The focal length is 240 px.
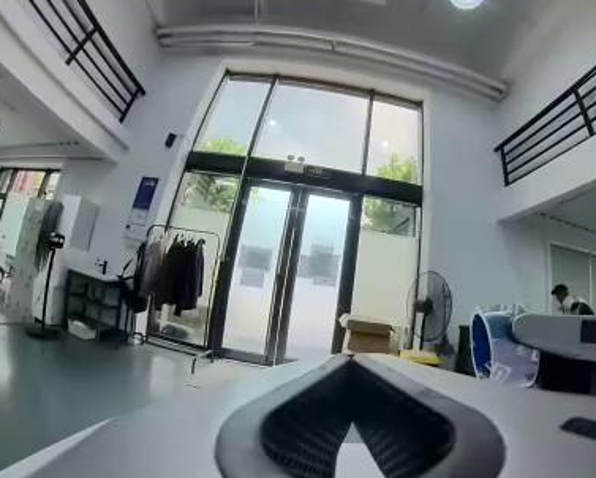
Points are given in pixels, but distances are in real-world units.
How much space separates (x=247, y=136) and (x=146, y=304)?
2594mm

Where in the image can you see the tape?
(497, 349)

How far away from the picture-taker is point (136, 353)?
2.415 meters

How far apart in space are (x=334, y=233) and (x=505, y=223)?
252.9 cm

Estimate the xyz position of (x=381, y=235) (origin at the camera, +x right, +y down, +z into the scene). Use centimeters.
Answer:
(109.6, -5.4, 301.4)

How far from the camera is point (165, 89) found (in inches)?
134.27

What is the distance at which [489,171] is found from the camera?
9.302ft

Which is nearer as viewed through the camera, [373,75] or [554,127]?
[554,127]

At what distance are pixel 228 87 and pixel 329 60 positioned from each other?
1.726 m

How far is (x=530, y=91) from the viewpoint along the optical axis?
2.186 meters

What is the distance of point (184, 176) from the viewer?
334.4 centimetres

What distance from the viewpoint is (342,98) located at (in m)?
3.536

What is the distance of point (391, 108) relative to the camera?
11.348 feet

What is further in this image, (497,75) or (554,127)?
(497,75)

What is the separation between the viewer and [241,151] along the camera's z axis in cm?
338.7

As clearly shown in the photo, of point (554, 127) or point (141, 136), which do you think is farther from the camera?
point (141, 136)

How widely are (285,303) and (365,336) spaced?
1.077m

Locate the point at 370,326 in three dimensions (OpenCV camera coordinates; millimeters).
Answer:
(739, 932, 2340)
